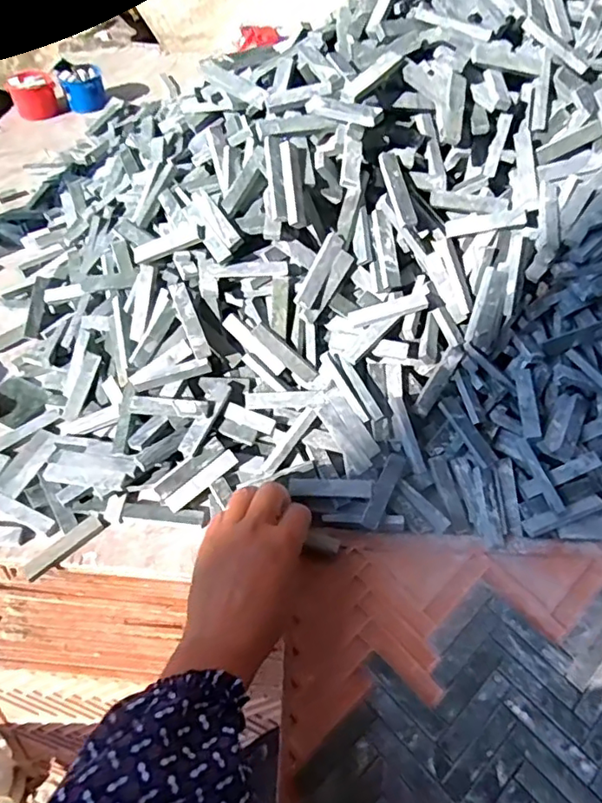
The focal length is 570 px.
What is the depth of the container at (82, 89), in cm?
78.8
